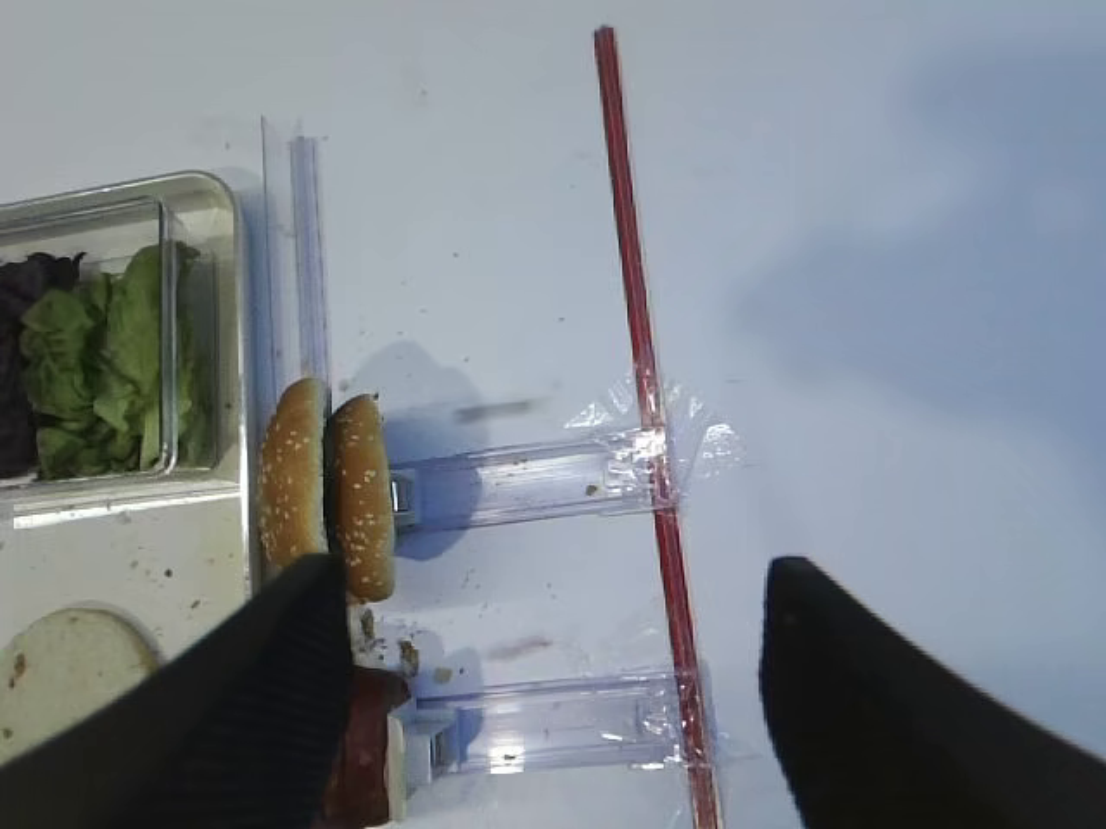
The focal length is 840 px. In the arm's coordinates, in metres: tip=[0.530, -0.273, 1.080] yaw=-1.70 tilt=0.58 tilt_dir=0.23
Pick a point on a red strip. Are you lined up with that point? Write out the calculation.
Red strip: at (681, 629)
Going straight down, the gripper lands at: (687, 555)
Offset right in the image ≈ -0.003 m
Offset up in the image ≈ -0.033 m
Image right, in the arm's axes = (cos(yaw), sin(yaw)) = (cos(-1.70), sin(-1.70)) = (-0.129, -0.992)
Image up, in the arm's axes = (-sin(yaw), cos(yaw)) = (0.992, -0.129)
Move = offset right × image right + offset up × image up = -0.003 × (-0.129, -0.992) + (-0.033) × (0.992, -0.129) = (-0.032, 0.007) m
Target = tip + move = (0.530, -0.273) + (-0.032, 0.007) = (0.498, -0.266) m
Distance to move = √((-0.032)² + 0.007²) = 0.033 m
Lined up (within 0.02 m)? 0.033 ≥ 0.02, so no
